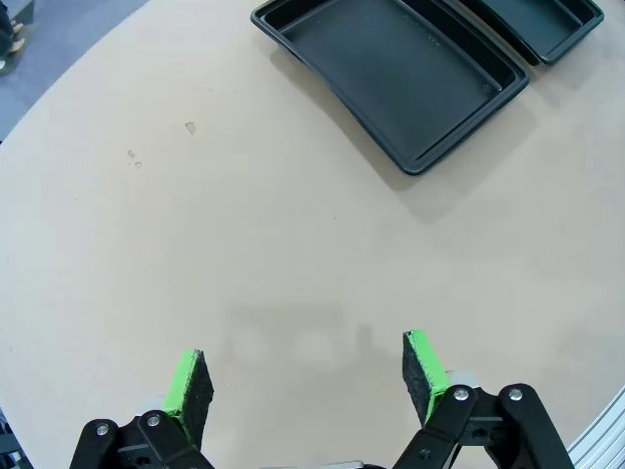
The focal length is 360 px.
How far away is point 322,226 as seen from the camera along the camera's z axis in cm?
25.6

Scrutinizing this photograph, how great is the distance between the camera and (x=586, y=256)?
234mm

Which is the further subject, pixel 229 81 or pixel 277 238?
pixel 229 81

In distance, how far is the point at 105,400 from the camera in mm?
247

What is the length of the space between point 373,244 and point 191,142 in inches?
6.43

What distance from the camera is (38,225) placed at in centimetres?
27.9

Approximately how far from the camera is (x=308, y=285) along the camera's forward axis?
250 millimetres

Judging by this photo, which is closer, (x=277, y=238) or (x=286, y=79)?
(x=277, y=238)

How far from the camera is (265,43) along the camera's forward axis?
0.940ft

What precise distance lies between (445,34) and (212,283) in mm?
285

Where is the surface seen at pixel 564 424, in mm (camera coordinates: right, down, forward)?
(204, 152, 213)

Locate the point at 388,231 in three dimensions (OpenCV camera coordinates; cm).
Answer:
(5.3, -0.2, 25.1)

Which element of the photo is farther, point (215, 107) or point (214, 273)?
point (215, 107)

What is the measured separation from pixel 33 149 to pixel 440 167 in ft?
1.294

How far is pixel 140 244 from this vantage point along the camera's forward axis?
0.872 feet

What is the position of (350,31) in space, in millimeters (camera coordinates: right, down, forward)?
(32, -176, 280)

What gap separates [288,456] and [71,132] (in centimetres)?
34.8

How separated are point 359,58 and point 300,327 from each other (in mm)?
216

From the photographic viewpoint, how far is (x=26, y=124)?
30.4 centimetres

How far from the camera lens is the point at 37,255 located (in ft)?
0.900

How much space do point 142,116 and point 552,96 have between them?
0.365 metres

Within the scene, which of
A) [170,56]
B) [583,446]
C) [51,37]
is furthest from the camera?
[51,37]

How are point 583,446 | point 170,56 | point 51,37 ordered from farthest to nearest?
1. point 51,37
2. point 170,56
3. point 583,446
